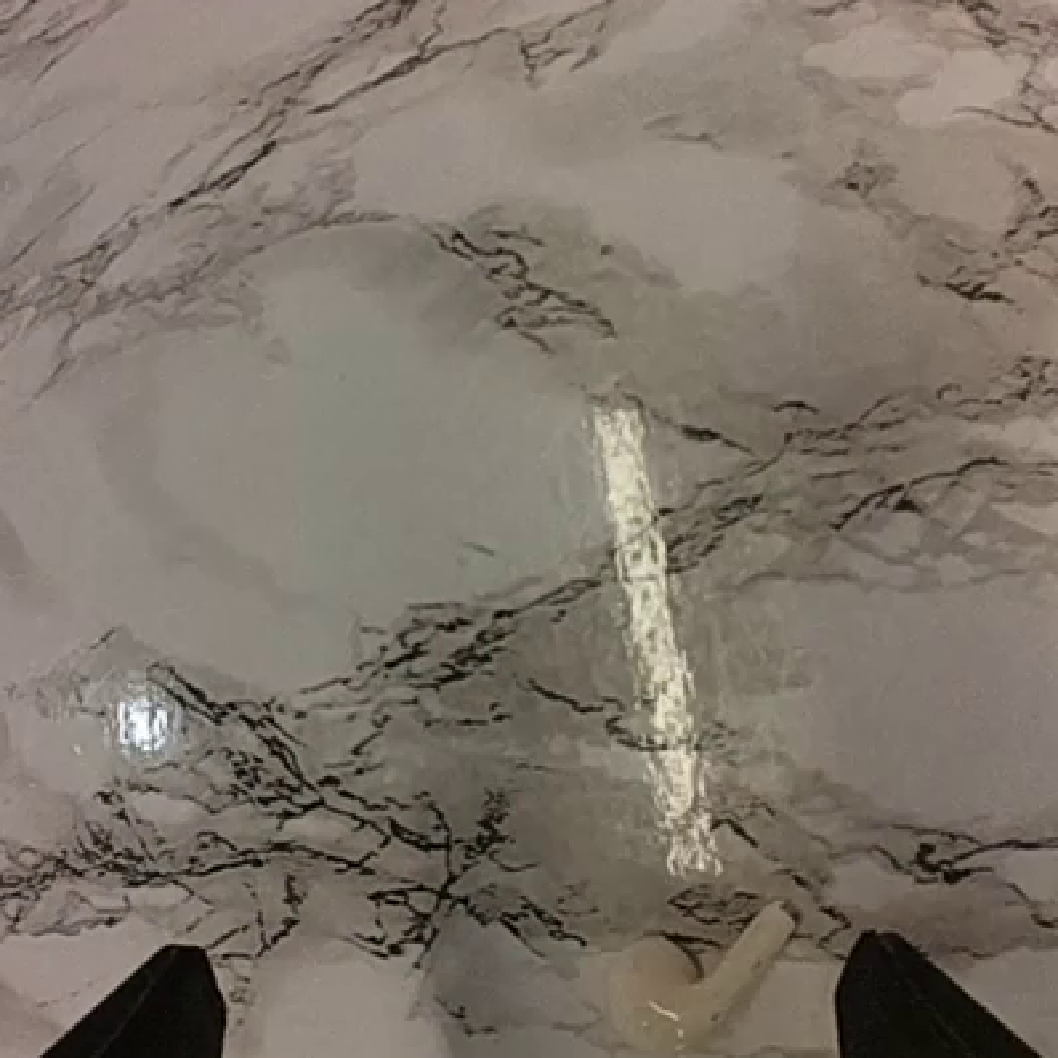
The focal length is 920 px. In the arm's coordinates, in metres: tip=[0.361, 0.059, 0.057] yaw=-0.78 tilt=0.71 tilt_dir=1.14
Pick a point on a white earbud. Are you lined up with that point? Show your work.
White earbud: pixel (663, 1006)
Going straight down, the gripper lands at: (617, 915)
Offset right in the picture ≈ 0.007 m
Offset up in the picture ≈ -0.016 m
Picture right, in the arm's axes = (cos(yaw), sin(yaw)) = (cos(-0.78), sin(-0.78)) = (0.711, -0.703)
Picture up, in the arm's axes = (-sin(yaw), cos(yaw)) = (0.703, 0.711)
Move = offset right × picture right + offset up × picture up = 0.007 × (0.711, -0.703) + (-0.016) × (0.703, 0.711) = (-0.006, -0.016) m
Target = tip + move = (0.361, 0.059) + (-0.006, -0.016) = (0.355, 0.043) m
Length of the move = √((-0.006)² + (-0.016)²) = 0.017 m
Lined up (within 0.02 m)? 0.017 < 0.02, so yes
